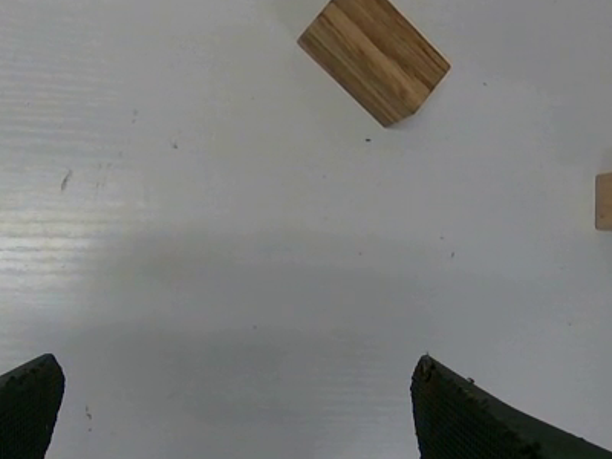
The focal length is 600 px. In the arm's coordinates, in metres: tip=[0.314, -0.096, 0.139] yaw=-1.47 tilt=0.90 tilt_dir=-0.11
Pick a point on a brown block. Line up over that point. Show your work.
Brown block: at (364, 43)
Where the gripper would land: (173, 331)
Offset right in the image: about 0.077 m
Offset up in the image: about 0.125 m
Image right, in the arm's axes = (cos(yaw), sin(yaw)) = (cos(-1.47), sin(-1.47)) = (0.101, -0.995)
Image up, in the arm's axes = (-sin(yaw), cos(yaw)) = (0.995, 0.101)
Move = offset right * image right + offset up * image up = 0.077 * (0.101, -0.995) + 0.125 * (0.995, 0.101) = (0.132, -0.064) m
Goal = tip + move = (0.314, -0.096) + (0.132, -0.064) = (0.446, -0.160) m
Length of the move = sqrt(0.132^2 + (-0.064)^2) = 0.147 m
Lined up before the move (within 0.02 m)? 0.147 >= 0.02, so no
